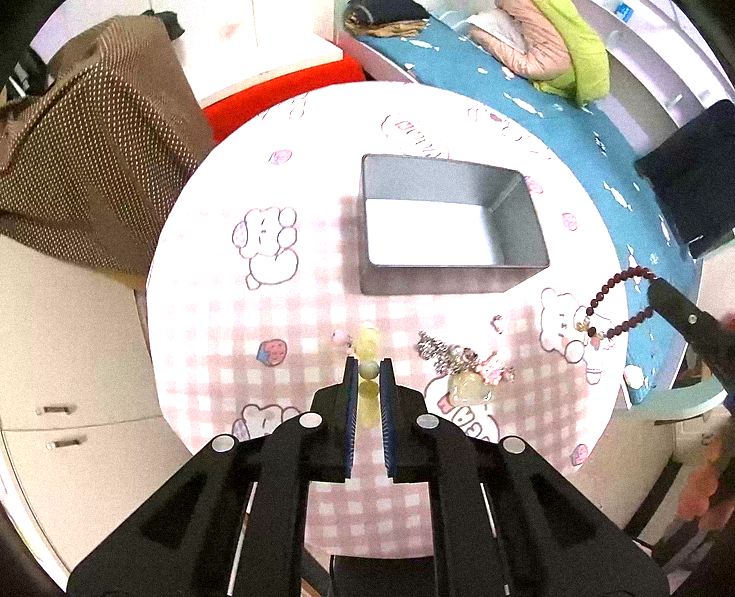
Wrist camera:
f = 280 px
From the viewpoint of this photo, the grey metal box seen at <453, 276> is 19.1 cm away.
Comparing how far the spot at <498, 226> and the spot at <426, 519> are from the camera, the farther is the spot at <498, 226>.
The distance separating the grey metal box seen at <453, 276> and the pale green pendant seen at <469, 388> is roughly 9.9 cm.
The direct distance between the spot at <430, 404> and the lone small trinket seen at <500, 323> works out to 9.7 cm.
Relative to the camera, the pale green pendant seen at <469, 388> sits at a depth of 21.7 cm.
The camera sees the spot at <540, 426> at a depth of 21.4 cm.
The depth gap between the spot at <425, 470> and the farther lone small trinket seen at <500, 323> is 17.1 cm.
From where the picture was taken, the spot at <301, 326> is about 22.3 cm away.
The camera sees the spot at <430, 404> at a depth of 21.5 cm.
